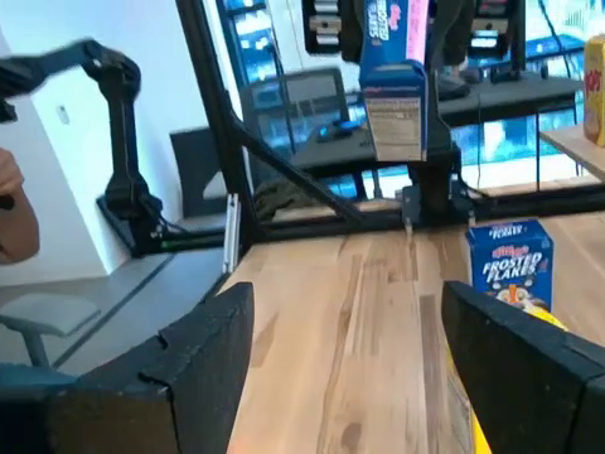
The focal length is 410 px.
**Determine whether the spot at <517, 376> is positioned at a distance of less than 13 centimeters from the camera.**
yep

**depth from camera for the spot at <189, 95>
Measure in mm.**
3408

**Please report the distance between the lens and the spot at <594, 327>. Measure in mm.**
418

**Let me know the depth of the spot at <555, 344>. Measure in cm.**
6.8

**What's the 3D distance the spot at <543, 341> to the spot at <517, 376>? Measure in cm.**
0.8

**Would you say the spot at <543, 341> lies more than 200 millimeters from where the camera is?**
nope

